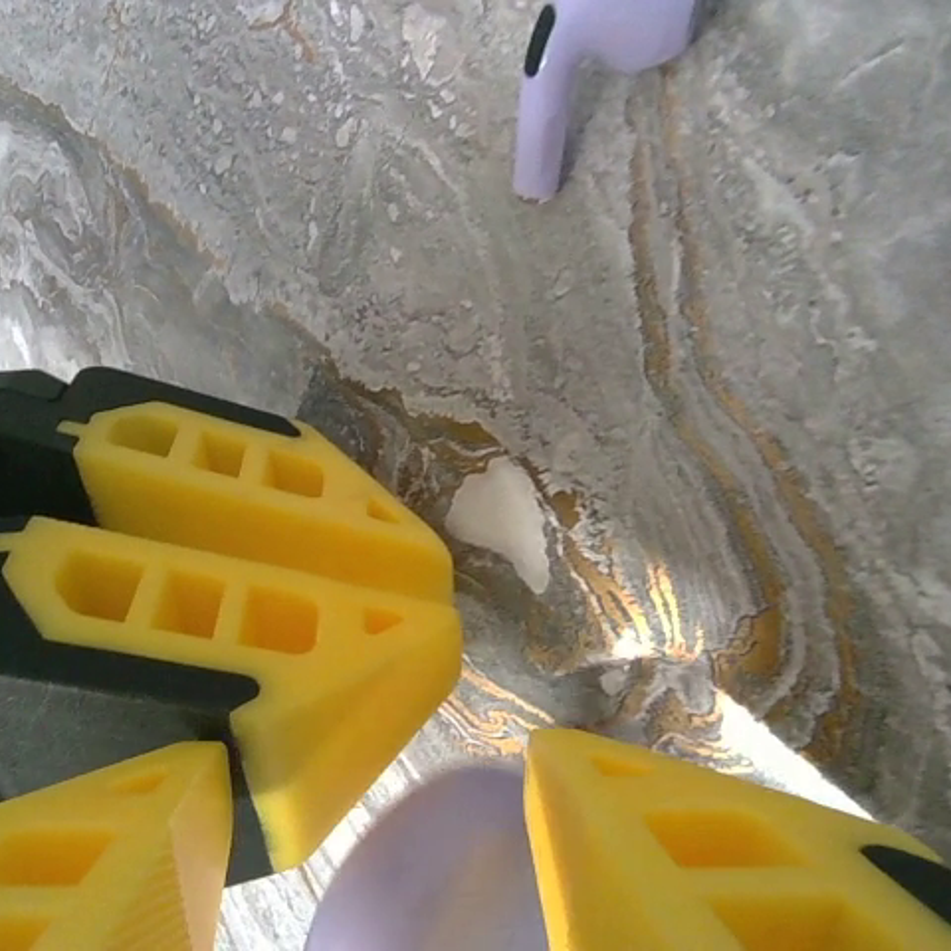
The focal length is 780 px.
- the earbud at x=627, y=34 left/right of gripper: right
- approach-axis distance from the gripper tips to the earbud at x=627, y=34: 31 millimeters
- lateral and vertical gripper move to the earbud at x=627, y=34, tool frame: 29 millimeters right, 80 millimeters up
